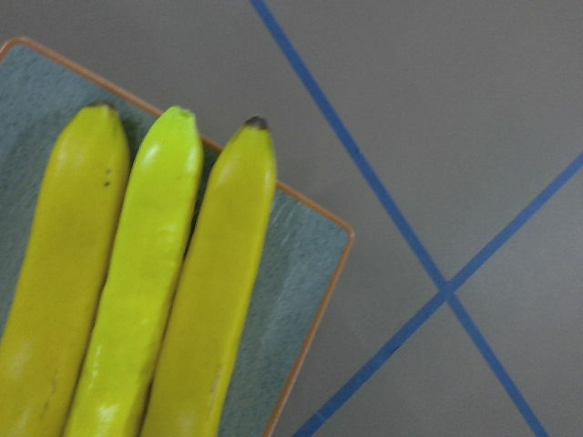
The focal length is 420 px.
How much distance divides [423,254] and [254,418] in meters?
0.184

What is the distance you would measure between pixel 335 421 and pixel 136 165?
0.730 feet

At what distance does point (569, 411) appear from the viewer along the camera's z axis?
0.369 metres

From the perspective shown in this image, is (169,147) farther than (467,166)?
No

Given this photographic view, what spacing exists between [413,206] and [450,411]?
164mm

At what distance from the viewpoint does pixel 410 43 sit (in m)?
0.354

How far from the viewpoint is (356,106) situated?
332 mm

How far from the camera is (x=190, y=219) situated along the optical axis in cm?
21.4

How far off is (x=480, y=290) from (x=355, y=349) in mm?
123

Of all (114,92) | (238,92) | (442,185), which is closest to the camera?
(114,92)

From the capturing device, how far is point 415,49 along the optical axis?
0.355 m

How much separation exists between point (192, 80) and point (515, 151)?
0.933 ft

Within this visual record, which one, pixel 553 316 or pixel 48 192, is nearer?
pixel 48 192

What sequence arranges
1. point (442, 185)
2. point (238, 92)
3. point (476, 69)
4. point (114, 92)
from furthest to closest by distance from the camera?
point (476, 69)
point (442, 185)
point (238, 92)
point (114, 92)

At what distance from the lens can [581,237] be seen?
1.293ft

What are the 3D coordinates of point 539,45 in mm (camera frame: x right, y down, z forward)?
(237, -166, 401)

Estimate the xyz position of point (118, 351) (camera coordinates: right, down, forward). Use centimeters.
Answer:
(-8.1, 6.2, 19.9)

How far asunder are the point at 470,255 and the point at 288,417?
7.68 inches

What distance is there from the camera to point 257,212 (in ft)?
0.695

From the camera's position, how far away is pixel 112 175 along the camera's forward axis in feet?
0.669

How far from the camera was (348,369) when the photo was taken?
308mm

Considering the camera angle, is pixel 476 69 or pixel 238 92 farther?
pixel 476 69

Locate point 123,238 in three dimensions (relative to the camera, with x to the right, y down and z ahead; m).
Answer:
(-0.081, 0.009, 0.204)
